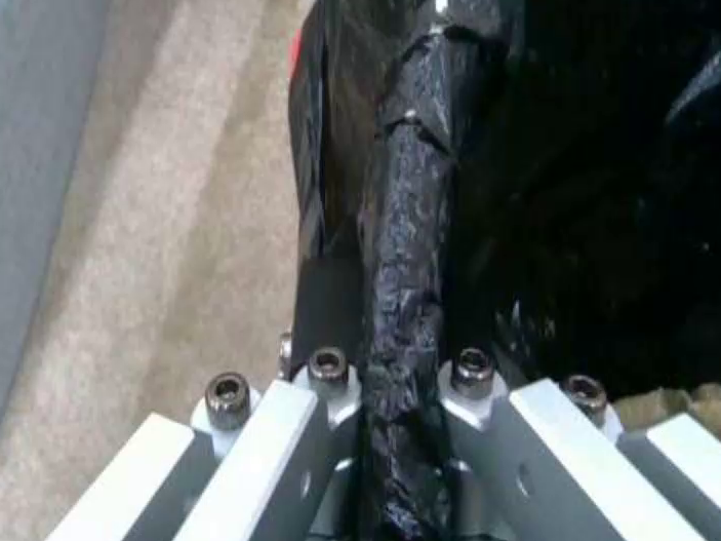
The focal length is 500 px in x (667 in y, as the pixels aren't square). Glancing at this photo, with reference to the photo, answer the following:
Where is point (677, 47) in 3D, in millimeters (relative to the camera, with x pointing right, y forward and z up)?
(112, 180, 59)

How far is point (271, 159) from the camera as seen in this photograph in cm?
55.8

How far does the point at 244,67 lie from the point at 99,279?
258mm

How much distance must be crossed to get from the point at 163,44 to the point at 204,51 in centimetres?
5.7

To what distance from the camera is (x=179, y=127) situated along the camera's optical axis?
57.6 centimetres

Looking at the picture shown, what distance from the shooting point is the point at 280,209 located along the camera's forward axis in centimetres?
53.3

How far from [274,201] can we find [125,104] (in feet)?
0.73

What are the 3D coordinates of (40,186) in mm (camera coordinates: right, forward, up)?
(-326, 484, 64)

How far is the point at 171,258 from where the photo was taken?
512mm

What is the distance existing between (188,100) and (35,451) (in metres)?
0.33

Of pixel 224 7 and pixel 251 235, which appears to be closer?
pixel 251 235

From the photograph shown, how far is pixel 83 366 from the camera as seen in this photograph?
1.539ft

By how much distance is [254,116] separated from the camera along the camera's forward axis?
0.58 meters

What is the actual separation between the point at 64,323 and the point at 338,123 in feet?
1.49

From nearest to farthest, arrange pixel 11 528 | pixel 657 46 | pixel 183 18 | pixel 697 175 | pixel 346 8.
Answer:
pixel 346 8, pixel 657 46, pixel 697 175, pixel 11 528, pixel 183 18

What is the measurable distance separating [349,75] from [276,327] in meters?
0.37

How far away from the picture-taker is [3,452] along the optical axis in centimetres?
43.9

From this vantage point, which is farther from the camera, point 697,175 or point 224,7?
point 224,7

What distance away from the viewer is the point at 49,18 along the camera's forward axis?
48.7 cm

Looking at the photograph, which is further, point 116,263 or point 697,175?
point 116,263

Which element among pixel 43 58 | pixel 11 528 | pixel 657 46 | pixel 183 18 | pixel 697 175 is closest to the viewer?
pixel 657 46

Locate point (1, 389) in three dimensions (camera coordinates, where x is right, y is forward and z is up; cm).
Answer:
(-33.4, 44.6, -8.3)

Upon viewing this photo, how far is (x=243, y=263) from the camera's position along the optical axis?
20.09 inches
